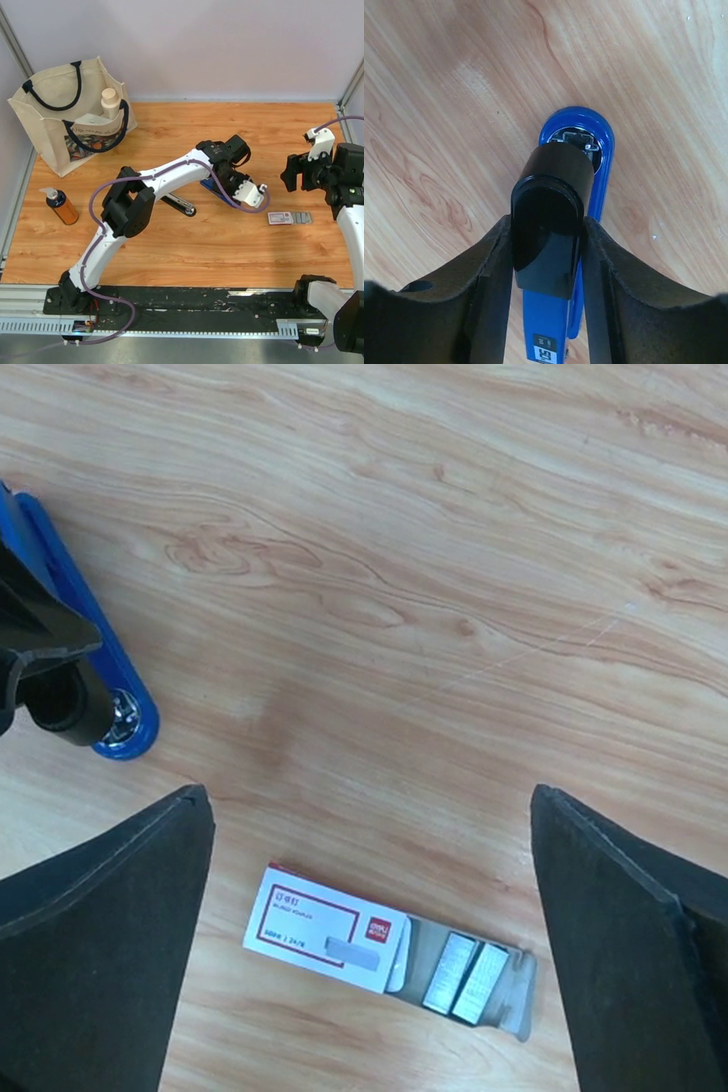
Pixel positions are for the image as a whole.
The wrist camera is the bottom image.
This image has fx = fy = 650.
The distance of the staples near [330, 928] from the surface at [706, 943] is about 245 millimetres.
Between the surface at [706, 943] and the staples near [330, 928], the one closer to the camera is the surface at [706, 943].
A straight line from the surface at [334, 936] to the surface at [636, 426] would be 296 millimetres long.
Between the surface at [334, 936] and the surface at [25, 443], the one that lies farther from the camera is the surface at [25, 443].
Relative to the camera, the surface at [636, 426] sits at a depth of 331 millimetres.
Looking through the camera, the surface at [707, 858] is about 304 millimetres away.
